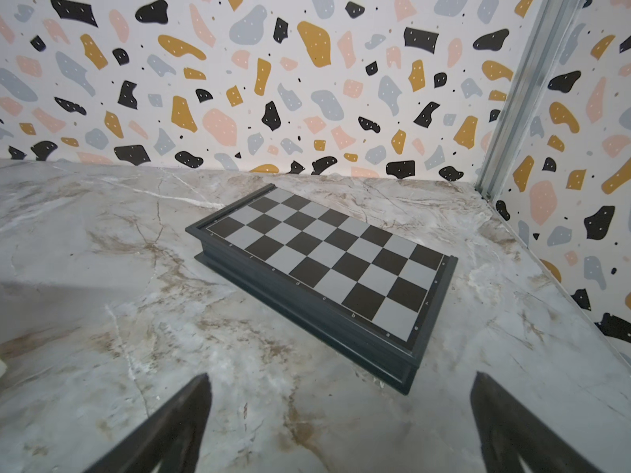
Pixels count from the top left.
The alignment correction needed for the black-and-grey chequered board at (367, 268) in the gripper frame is 0.021 meters right and 0.047 meters down.
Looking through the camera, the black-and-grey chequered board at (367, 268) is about 0.244 meters away.
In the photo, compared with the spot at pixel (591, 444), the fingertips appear higher.
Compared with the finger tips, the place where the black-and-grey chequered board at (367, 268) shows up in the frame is higher.
